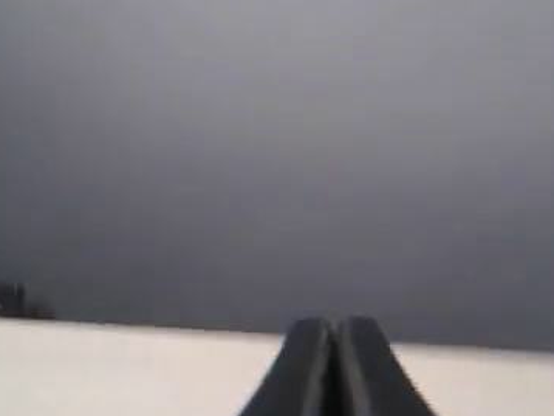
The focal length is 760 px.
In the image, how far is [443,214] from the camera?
3.262 feet

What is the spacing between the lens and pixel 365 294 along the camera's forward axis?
105.2 centimetres

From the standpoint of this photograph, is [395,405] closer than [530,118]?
Yes

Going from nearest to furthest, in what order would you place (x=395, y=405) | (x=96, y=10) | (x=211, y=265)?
(x=395, y=405) → (x=96, y=10) → (x=211, y=265)

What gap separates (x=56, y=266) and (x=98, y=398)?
39.4cm

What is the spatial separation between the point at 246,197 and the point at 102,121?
196 millimetres

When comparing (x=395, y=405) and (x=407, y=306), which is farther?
(x=407, y=306)

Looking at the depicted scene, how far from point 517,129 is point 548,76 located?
7.5 cm

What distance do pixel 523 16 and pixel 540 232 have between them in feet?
1.029

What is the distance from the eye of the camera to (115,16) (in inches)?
32.77

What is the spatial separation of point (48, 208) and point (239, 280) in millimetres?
256

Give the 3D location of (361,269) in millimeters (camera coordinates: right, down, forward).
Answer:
(114, 84, 1029)

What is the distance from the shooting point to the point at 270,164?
0.936 metres

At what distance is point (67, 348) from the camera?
0.672 meters

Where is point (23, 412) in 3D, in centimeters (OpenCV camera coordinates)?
(-18.9, 15.3, 59.8)

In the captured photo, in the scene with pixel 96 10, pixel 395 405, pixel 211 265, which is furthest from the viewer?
pixel 211 265

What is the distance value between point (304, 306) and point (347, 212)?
15.9cm

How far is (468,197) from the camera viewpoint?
3.227ft

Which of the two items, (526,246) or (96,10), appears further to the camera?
(526,246)

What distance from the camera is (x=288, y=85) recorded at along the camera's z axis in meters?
0.885

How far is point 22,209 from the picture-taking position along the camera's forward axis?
3.090ft

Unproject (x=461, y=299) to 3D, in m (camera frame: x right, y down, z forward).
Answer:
(0.262, 0.130, 1.074)

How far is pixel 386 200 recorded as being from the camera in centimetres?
97.5
